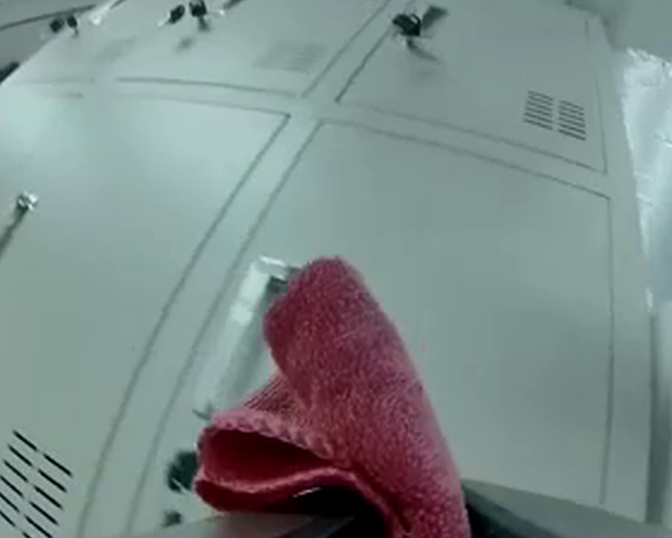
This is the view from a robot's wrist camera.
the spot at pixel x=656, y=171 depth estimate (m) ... 0.360
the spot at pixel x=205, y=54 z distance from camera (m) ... 0.416
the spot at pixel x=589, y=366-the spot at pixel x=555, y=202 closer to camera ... spot at pixel x=589, y=366
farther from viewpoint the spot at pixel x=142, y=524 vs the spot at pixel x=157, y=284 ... spot at pixel x=157, y=284
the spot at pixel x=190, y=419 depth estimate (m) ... 0.201
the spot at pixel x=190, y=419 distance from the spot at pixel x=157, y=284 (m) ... 0.098
